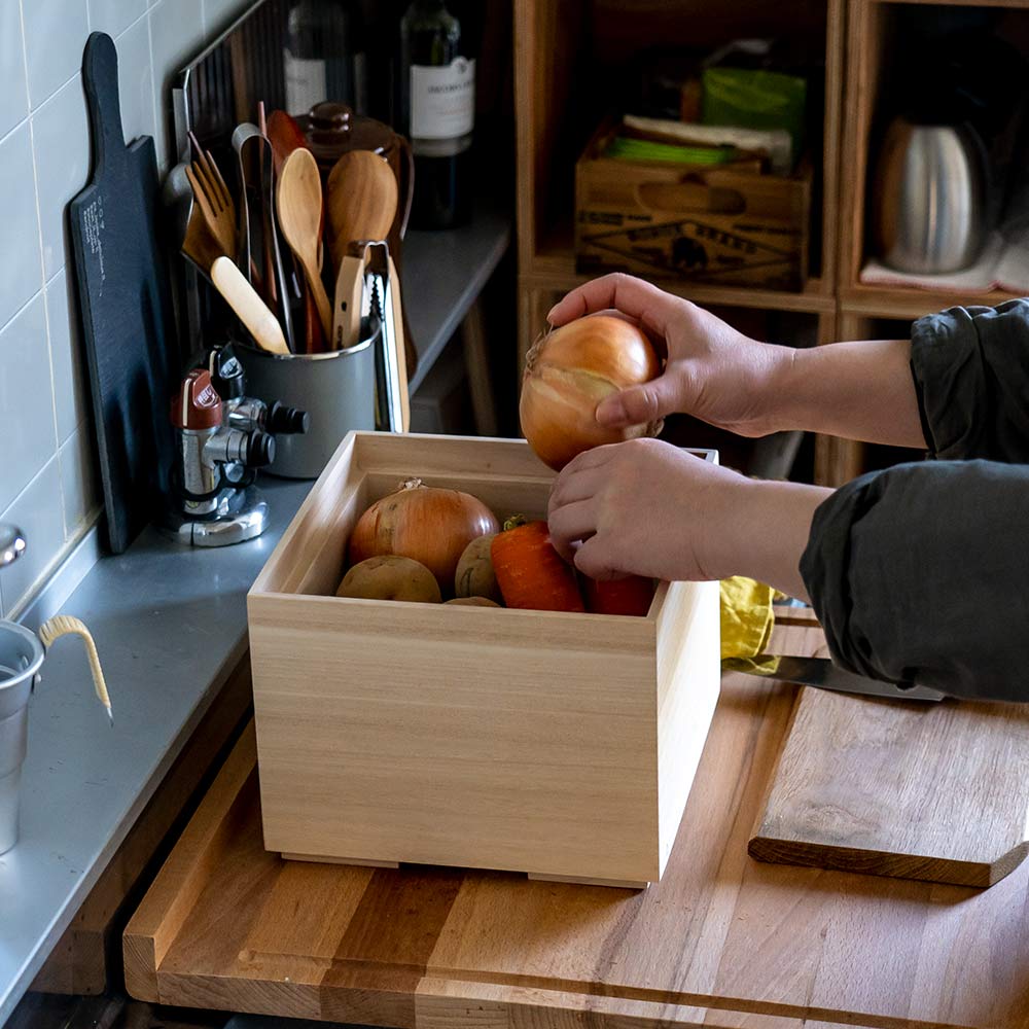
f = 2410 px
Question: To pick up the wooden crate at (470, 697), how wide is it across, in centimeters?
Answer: Something like 25.1 cm.

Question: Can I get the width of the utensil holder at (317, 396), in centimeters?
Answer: roughly 12.1 cm

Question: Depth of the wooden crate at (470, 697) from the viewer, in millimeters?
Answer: Roughly 1434 mm from the viewpoint.

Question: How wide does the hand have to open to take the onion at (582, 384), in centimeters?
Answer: Looks like 9.3 cm.

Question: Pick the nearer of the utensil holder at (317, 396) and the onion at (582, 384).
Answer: That would be the onion.

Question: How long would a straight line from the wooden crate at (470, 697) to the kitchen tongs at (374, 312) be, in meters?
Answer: It comes to 0.528 m.

